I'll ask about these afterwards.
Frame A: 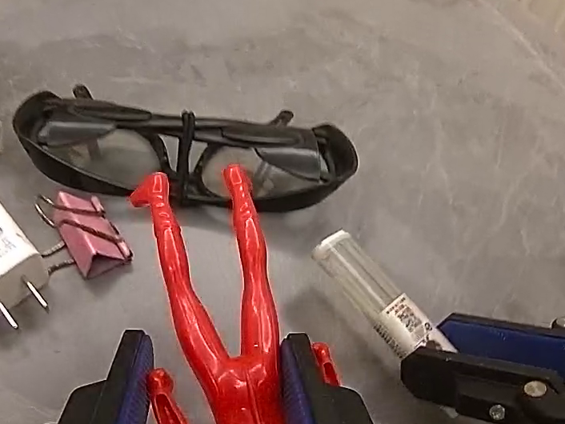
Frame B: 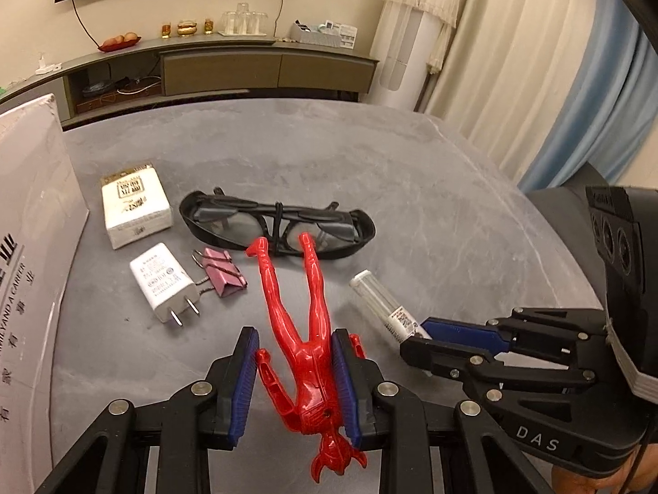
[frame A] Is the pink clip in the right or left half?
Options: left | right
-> left
